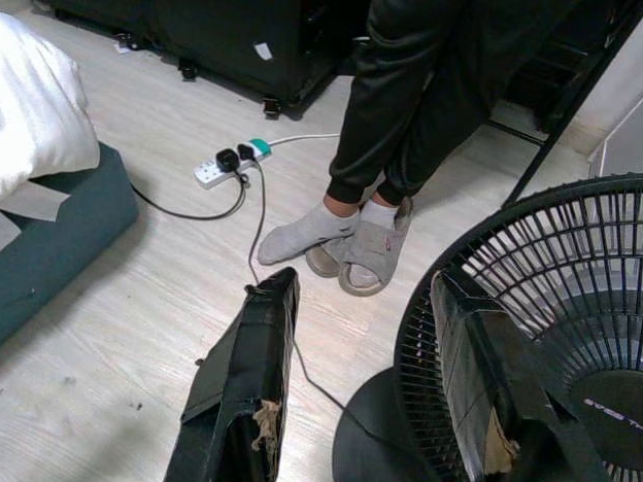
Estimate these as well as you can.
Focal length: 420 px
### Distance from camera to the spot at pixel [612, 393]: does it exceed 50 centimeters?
no

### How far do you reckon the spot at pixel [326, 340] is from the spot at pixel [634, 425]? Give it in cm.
55.8 centimeters

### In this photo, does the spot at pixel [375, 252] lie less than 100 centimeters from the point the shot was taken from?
yes

